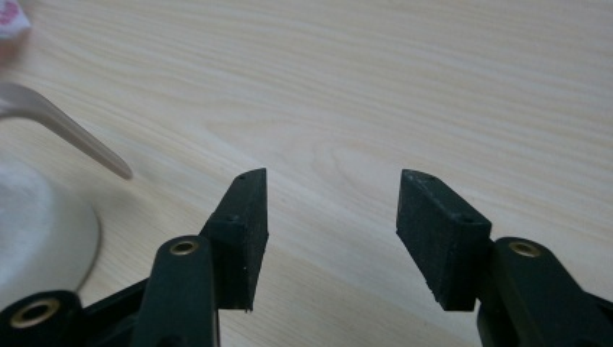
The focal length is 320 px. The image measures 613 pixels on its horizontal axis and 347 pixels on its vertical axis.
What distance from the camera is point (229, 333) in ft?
0.50

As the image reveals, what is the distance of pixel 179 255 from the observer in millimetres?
65

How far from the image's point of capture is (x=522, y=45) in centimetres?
24.1

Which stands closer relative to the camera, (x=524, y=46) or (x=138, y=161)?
(x=138, y=161)

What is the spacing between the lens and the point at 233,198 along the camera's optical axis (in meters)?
0.08

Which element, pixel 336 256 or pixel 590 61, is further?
pixel 590 61

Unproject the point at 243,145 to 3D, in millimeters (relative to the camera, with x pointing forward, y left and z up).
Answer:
(208, 41, 18)

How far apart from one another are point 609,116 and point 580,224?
8.8 cm

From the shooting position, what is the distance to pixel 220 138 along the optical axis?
0.21 m

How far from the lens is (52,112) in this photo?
0.403 ft

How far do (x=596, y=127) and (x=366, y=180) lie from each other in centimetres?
15.1

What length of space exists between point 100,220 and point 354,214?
151 millimetres

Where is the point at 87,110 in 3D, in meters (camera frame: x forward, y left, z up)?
(0.235, 0.164, 0.047)

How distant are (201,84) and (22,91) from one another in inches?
5.10

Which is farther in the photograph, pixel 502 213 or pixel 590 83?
pixel 590 83

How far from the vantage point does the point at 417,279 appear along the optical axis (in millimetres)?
158

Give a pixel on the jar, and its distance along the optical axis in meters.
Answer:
(45,210), 0.177 meters

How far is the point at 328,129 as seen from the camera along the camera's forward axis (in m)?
0.21
